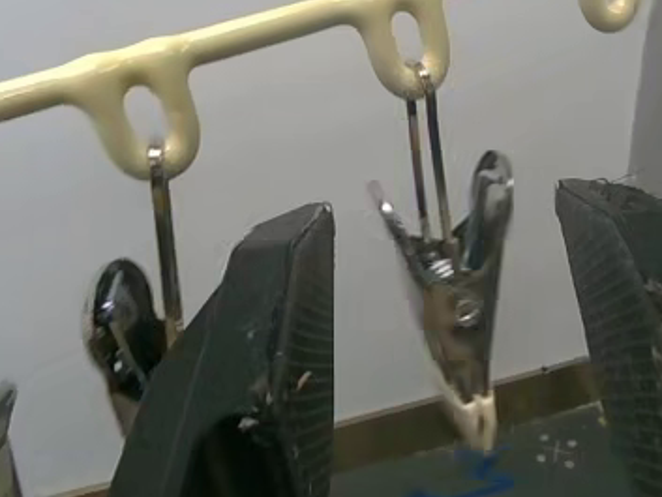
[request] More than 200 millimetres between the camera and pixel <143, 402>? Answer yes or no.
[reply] no
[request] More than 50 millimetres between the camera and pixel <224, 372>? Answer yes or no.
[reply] yes
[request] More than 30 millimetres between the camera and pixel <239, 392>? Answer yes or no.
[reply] yes
